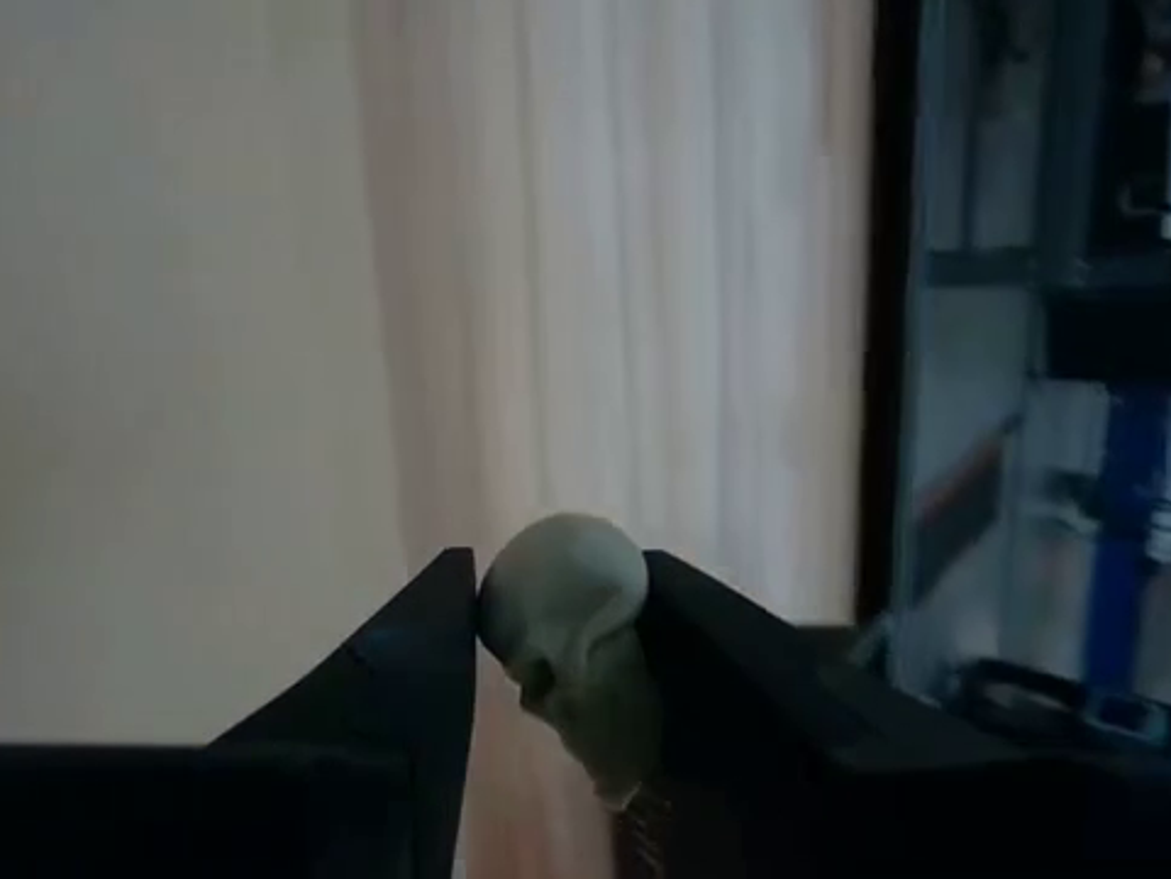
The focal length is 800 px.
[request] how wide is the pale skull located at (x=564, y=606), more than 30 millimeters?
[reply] No.
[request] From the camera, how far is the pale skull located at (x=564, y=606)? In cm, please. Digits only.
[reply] 9.4
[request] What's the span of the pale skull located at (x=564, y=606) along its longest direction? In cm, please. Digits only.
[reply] 2.9
